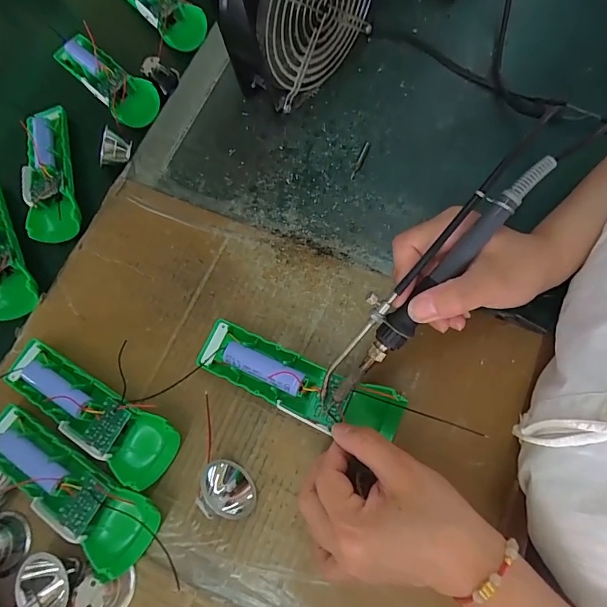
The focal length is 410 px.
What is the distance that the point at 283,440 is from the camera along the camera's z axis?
314 millimetres

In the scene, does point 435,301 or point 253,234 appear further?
point 253,234

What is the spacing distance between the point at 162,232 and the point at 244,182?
0.090 meters

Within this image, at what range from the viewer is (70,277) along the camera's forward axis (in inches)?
14.19

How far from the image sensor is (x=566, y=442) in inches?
8.48

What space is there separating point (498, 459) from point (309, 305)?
182mm

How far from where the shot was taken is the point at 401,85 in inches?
15.45

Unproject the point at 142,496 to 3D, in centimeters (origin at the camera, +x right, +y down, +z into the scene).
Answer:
(-11.4, 13.6, 28.8)

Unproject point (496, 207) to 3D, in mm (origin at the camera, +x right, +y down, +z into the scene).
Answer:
(116, -57, 244)

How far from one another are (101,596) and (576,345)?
337mm

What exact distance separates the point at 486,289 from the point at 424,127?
0.699ft

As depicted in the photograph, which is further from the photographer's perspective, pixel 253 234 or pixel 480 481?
pixel 253 234

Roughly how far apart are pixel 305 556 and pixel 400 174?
325 millimetres

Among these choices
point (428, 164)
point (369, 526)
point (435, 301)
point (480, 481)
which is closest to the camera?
point (369, 526)

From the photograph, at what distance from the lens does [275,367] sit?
30.3cm

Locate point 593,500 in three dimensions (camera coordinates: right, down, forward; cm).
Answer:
(14.2, 9.7, 20.0)

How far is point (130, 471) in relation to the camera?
0.969ft

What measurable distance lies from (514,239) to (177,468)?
0.964 feet

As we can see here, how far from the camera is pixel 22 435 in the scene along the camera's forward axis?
1.014 ft

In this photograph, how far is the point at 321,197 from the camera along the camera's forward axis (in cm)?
37.5

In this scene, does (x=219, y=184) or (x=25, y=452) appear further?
(x=219, y=184)

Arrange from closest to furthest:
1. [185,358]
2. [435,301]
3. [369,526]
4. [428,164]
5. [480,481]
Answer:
[369,526] → [435,301] → [480,481] → [185,358] → [428,164]

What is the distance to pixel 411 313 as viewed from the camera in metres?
0.255
